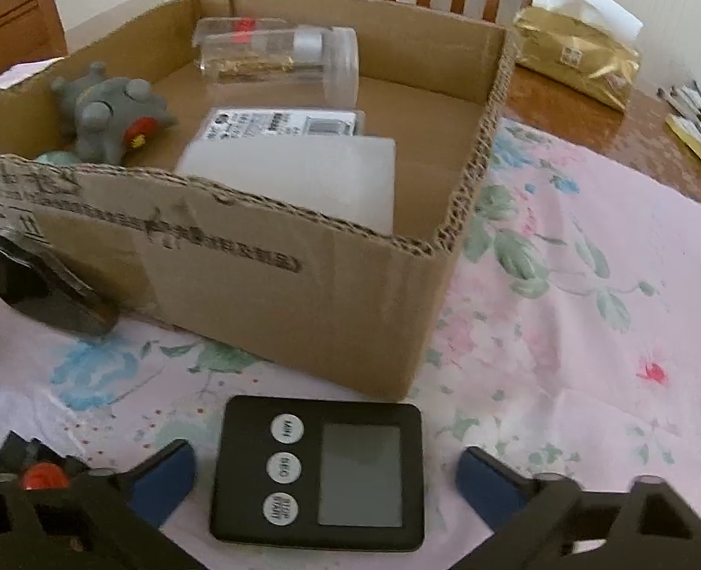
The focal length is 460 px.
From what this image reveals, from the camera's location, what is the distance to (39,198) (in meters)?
0.138

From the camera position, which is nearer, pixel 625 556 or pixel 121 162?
pixel 625 556

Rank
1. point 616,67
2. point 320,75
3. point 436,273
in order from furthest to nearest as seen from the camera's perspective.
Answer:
point 616,67
point 320,75
point 436,273

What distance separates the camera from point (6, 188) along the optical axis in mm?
142

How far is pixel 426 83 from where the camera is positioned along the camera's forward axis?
1.007 feet

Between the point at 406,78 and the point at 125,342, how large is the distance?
0.258 meters

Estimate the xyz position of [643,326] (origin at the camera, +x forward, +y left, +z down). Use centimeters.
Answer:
(19.6, -14.7, 1.6)

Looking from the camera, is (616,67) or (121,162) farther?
(616,67)

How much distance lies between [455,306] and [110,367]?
5.77 inches

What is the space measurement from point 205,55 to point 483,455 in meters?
0.242

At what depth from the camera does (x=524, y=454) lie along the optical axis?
0.498 ft

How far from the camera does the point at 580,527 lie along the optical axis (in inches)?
2.99

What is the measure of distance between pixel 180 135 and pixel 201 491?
0.667ft

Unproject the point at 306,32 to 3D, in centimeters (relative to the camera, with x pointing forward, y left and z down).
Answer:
(25.0, 2.5, -15.5)

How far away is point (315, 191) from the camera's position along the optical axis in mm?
151

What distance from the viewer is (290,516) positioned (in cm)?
12.9

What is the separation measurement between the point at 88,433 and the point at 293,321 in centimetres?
9.3

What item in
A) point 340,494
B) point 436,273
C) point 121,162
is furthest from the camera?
point 121,162

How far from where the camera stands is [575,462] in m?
0.150

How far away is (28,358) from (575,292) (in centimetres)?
25.7

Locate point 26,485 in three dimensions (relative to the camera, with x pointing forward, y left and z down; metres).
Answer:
(0.106, 0.101, 0.059)

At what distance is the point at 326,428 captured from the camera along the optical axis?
150 millimetres
